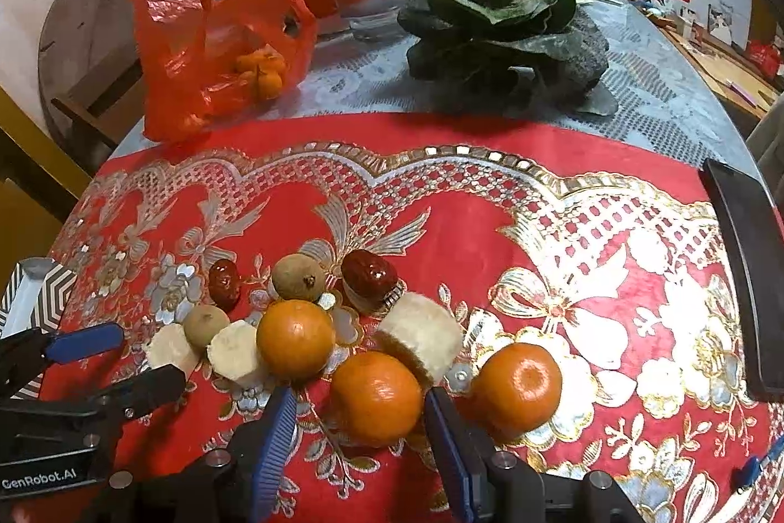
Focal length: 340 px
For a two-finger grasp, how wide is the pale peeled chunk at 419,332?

2.9 cm

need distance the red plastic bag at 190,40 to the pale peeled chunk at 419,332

26.8 cm

